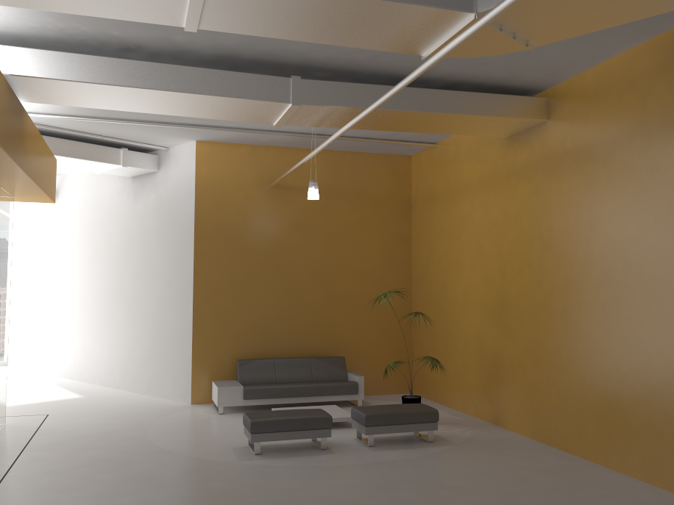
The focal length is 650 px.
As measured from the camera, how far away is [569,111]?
25.8 feet

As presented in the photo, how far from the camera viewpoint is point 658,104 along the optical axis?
6.47 meters

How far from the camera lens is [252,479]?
671cm

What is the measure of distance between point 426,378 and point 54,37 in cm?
804

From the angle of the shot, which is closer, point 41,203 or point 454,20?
point 454,20

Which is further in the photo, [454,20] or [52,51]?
[52,51]

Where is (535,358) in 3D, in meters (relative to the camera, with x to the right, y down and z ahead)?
(2.57, 1.37, 8.45)

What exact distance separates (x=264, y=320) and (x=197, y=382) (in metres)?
1.52

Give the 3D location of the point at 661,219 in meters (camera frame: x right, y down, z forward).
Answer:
(3.22, -0.33, 6.42)

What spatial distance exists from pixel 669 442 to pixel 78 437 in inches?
276

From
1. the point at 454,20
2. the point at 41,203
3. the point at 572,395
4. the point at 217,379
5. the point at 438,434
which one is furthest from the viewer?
the point at 41,203

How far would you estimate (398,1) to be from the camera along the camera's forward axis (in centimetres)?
490

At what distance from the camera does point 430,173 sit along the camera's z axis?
38.2 ft

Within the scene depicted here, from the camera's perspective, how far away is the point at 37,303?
50.6 ft

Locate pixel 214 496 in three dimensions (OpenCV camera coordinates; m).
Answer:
(-1.15, 2.29, 6.17)

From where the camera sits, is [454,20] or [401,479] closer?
[454,20]

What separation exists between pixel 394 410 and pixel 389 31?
4.77 metres

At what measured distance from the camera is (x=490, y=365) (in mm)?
9524

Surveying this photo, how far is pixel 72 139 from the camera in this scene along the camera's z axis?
11228 millimetres

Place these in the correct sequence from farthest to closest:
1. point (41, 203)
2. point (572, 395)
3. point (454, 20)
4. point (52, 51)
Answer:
point (41, 203)
point (572, 395)
point (52, 51)
point (454, 20)

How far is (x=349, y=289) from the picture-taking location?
11947 millimetres

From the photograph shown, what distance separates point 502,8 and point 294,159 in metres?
7.81

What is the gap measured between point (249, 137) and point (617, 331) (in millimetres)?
6643
